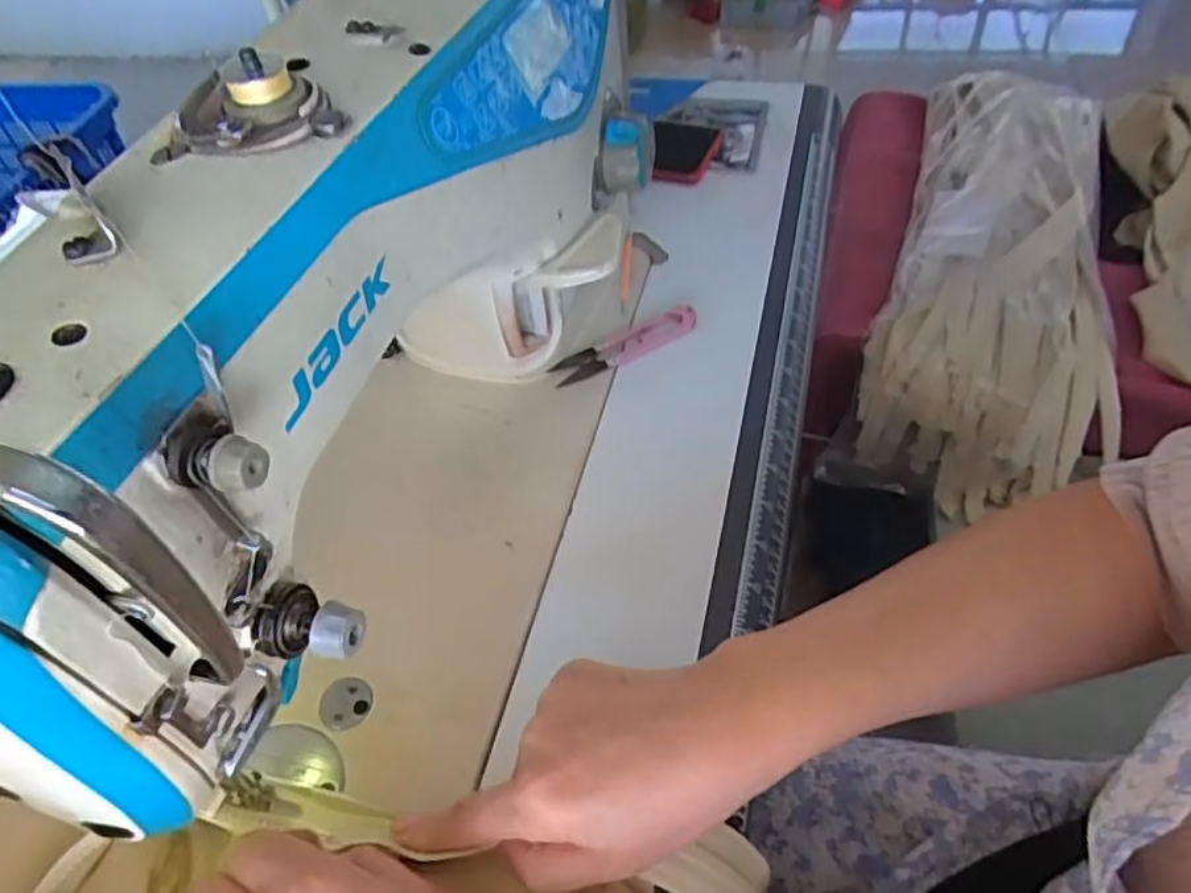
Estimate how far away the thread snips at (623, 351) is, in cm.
50.8
